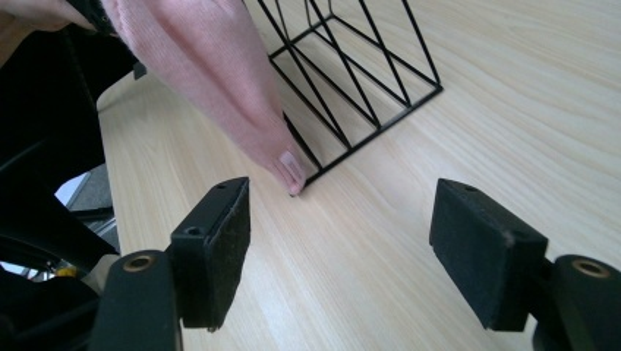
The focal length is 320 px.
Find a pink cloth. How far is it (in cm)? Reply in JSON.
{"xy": [211, 66], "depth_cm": 19.3}
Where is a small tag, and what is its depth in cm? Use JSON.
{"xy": [287, 160], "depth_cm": 24.3}
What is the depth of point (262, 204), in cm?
28.3
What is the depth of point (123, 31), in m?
0.164
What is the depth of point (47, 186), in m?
0.487
